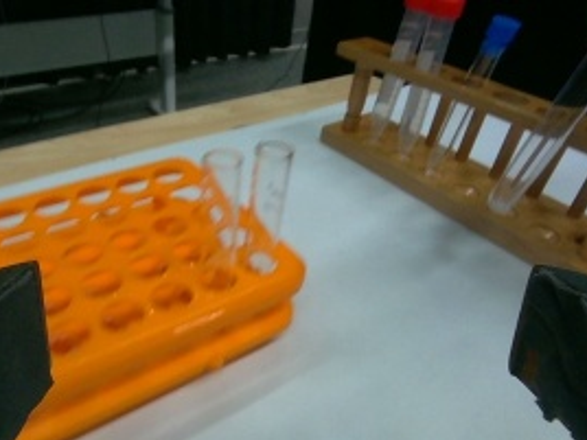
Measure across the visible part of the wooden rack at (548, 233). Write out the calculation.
Real span ≈ 9.1 cm
Edges: (475, 228), (524, 92)
Span in the image = sqrt((524 - 475)^2 + (228 - 92)^2) = 145 px
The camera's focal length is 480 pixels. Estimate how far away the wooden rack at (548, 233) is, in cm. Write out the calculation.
Depth = focal length * real span / span in the image = 480 * 9.1 / 145 = 30.1 cm
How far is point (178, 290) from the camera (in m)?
0.207
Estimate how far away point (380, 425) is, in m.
0.214
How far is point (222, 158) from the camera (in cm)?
17.9
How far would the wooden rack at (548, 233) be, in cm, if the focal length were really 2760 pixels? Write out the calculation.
Depth = focal length * real span / span in the image = 2760 * 9.1 / 145 = 173.2 cm
